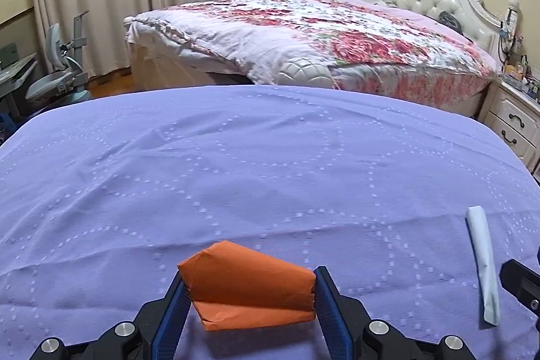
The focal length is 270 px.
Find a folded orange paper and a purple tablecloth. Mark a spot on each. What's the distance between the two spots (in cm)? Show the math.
Folded orange paper: pixel (247, 288), depth ≈ 10.6 cm
Purple tablecloth: pixel (203, 160), depth ≈ 21.3 cm
Gap in the image plane ≈ 8.1 cm
Depth gap = 21.3 − 10.6 = 10.7 cm
Total distance = √(gap in the image plane² + depth gap²) = √(8.1² + 10.7²) = 13.4 cm
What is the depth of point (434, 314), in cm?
12.1
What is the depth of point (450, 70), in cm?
68.0
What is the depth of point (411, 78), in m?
0.576
